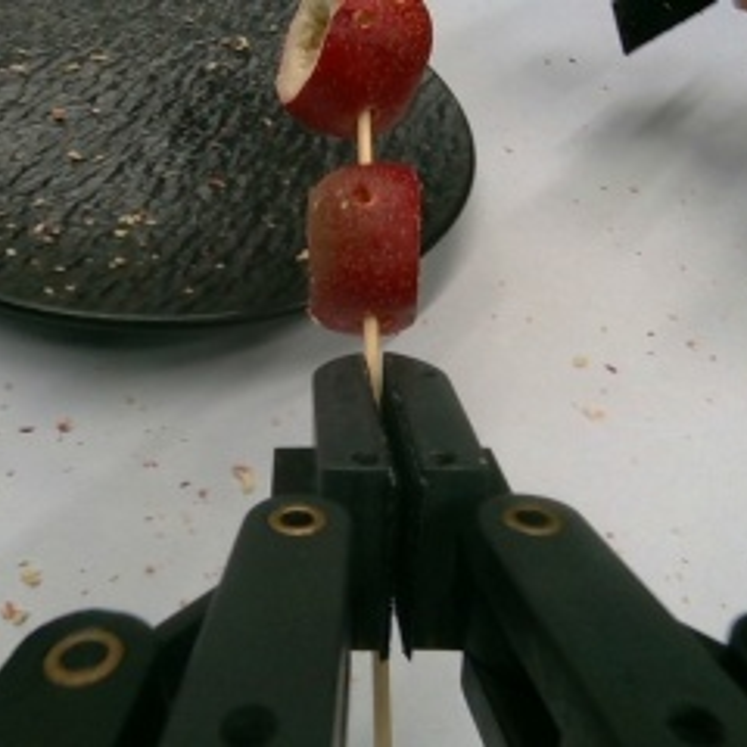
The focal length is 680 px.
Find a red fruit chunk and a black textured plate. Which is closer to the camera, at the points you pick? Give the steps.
Red fruit chunk: at (362, 225), depth ≈ 9.8 cm
Black textured plate: at (63, 157), depth ≈ 21.6 cm
Compare the depths: 9.8 < 21.6
Answer: red fruit chunk
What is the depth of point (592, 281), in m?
0.227
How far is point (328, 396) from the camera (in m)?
0.095
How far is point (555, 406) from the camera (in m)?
0.190
